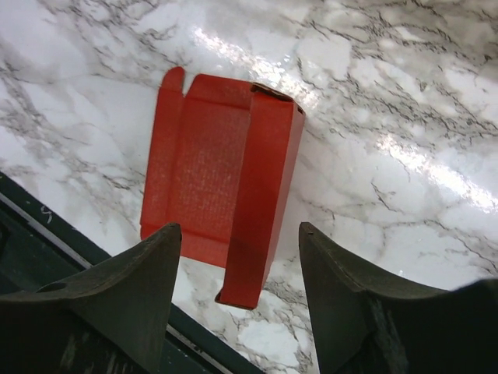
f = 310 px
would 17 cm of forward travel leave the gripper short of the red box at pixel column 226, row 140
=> no
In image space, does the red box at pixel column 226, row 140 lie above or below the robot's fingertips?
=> above
